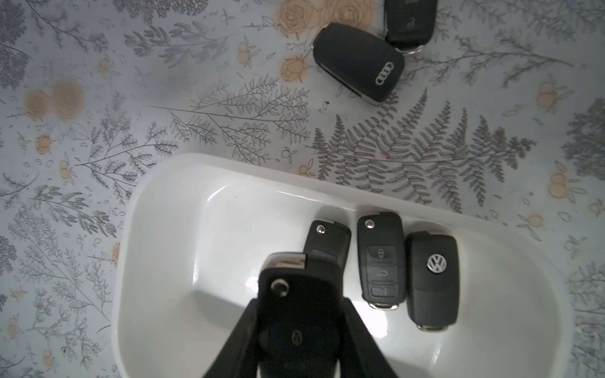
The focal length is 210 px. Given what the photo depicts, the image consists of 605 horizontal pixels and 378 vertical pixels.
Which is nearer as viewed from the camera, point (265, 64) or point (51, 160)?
point (265, 64)

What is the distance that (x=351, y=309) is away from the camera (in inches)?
3.32

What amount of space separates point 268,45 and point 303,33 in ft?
0.10

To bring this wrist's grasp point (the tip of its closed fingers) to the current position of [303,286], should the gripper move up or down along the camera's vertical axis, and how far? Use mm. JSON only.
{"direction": "up", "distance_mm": 19}

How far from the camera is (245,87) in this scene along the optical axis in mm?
185

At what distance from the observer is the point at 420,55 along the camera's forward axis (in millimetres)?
160

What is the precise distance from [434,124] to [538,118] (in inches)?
2.65

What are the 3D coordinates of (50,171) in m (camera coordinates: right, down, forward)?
(-0.267, -0.018, 0.227)

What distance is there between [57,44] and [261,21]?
0.22 meters

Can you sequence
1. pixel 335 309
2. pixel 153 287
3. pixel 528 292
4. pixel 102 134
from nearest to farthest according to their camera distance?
pixel 335 309 < pixel 528 292 < pixel 153 287 < pixel 102 134

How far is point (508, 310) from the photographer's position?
0.417 ft

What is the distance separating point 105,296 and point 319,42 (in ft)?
1.02

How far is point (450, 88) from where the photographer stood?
0.519 feet

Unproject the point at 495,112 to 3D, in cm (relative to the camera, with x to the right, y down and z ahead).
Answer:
(14.3, -5.2, 15.4)

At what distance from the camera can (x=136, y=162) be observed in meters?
0.21

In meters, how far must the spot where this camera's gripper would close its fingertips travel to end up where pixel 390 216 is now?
0.10

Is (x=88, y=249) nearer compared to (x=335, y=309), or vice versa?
(x=335, y=309)

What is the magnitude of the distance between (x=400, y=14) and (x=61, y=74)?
32.2 centimetres

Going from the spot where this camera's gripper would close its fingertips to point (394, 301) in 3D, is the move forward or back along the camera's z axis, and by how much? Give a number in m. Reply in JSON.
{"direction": "forward", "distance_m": 0.060}

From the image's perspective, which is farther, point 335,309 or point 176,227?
point 176,227

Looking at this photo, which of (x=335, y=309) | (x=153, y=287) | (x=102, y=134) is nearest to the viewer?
(x=335, y=309)

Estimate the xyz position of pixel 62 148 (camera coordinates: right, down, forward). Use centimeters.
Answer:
(-25.0, -4.0, 22.2)

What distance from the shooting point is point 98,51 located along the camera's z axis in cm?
20.8

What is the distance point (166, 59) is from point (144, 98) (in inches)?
1.61

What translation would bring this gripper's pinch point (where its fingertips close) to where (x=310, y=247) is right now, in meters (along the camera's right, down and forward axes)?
(0.008, -0.009, 0.068)

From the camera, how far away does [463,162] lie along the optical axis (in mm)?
160

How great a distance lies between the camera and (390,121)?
0.547 ft
